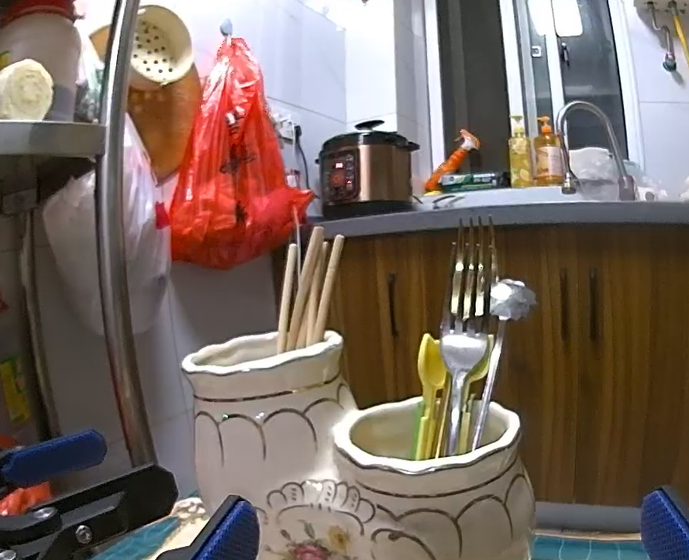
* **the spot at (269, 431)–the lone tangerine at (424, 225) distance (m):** No lone tangerine visible.
* **pixel of the spoon:** (511, 302)
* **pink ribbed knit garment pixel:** Not in this picture.
* **the spot at (580, 482) camera distance (m):** 0.93
* **farther object (the holder at (366, 496) | the spot at (118, 172)):** spot at (118, 172)
